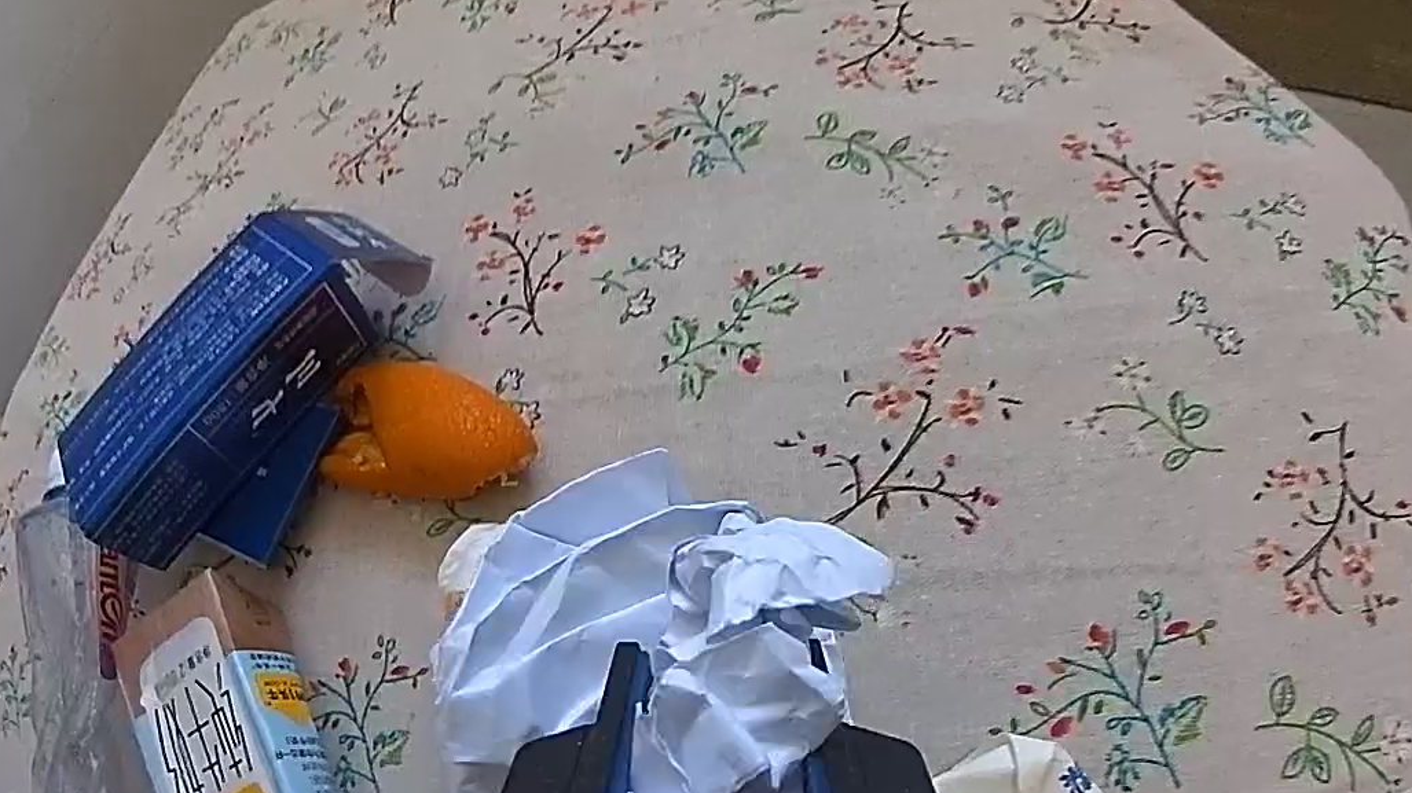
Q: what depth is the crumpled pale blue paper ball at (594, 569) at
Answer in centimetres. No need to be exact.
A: Approx. 12 centimetres.
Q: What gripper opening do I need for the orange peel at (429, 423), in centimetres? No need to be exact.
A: Approx. 4 centimetres.
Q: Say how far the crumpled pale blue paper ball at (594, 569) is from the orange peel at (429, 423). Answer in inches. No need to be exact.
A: Approx. 5 inches.
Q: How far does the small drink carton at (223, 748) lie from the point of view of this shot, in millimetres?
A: Approx. 185 millimetres.
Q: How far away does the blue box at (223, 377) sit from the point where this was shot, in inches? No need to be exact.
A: Approx. 8 inches.
